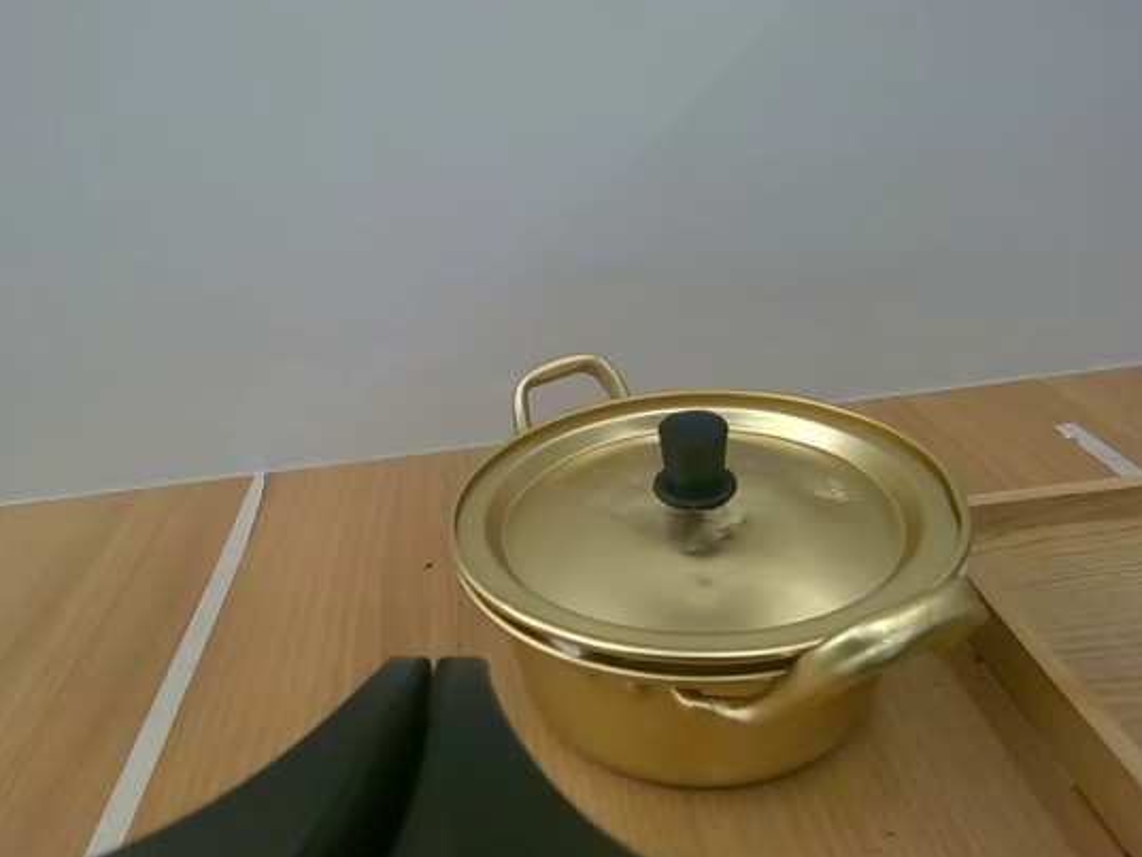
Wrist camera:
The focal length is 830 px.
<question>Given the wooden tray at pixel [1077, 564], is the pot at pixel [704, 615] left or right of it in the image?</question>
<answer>left</answer>
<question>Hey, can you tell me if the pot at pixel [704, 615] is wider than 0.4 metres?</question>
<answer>No</answer>
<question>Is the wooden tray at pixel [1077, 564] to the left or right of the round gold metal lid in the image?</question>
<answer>right</answer>
